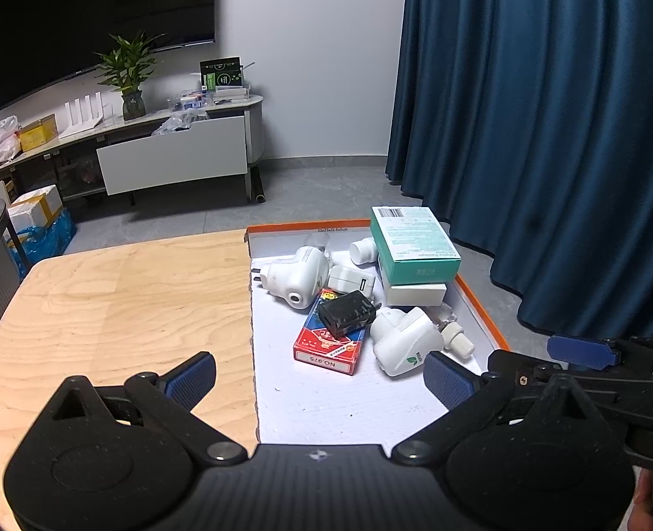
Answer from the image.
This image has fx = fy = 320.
Tell me how far into the scene the surface at [194, 205] sits, measured from the camera. 134.1 cm.
How far does the camera sit from the surface at [428, 458]? 5.6 cm.
Range to the surface at [352, 45]? 132.9 cm.
